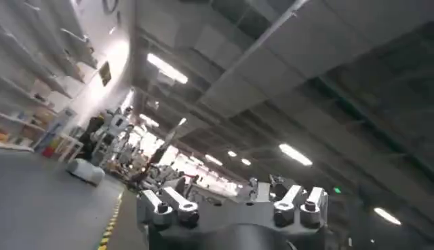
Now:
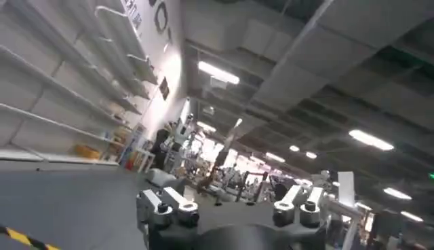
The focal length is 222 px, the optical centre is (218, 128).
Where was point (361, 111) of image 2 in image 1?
[291, 128]
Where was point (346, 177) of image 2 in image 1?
[263, 188]
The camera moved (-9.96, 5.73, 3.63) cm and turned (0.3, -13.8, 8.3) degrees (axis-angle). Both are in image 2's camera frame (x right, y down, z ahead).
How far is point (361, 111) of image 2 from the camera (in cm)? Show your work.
In image 1: (291, 128)
Lens distortion: small
With the camera's turn undone = (291, 128) rotated by (-0.3, 13.8, -8.3) degrees = (356, 113)
Shift in x = 356 − 361 = -5 px, too small to triangulate
Depth ≈ 429.6 cm
